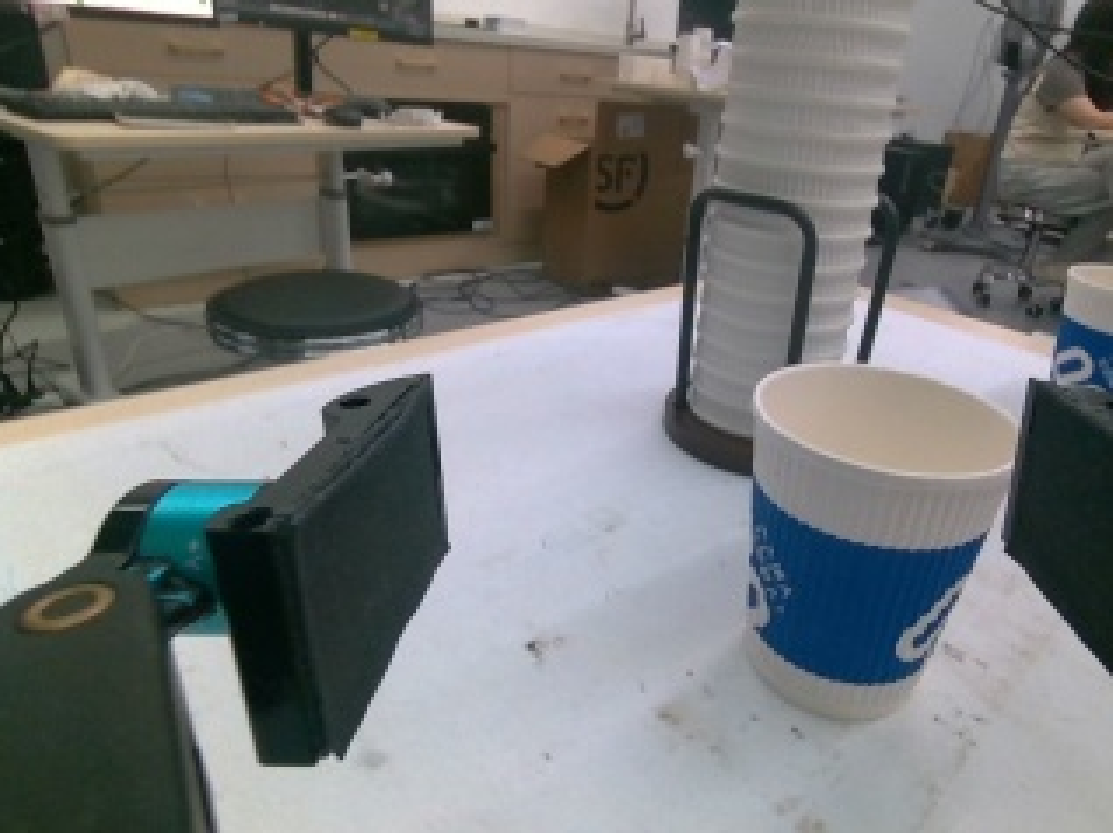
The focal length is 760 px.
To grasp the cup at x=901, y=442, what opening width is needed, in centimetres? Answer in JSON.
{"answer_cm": 6.1}
